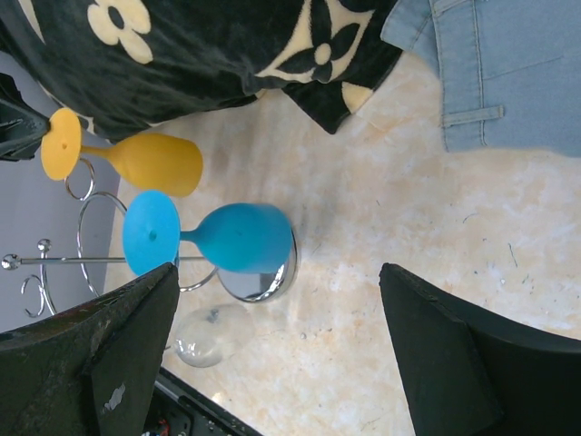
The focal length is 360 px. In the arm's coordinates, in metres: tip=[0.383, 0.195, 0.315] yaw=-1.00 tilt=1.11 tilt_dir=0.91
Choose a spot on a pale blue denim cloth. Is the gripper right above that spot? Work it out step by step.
Pale blue denim cloth: pixel (505, 58)
Going straight down, the gripper lands at: (433, 268)
Offset right in the image ≈ 0.084 m
Offset up in the image ≈ 0.204 m
Image right, in the arm's axes = (cos(yaw), sin(yaw)) = (cos(-1.00), sin(-1.00)) = (0.540, -0.841)
Image up, in the arm's axes = (-sin(yaw), cos(yaw)) = (0.841, 0.540)
Move = offset right × image right + offset up × image up = 0.084 × (0.540, -0.841) + 0.204 × (0.841, 0.540) = (0.217, 0.040) m
New position = tip + move = (0.383, 0.195) + (0.217, 0.040) = (0.600, 0.235) m
Distance to move = √(0.217² + 0.040²) = 0.221 m
Lined up (within 0.02 m)? 0.221 ≥ 0.02, so no
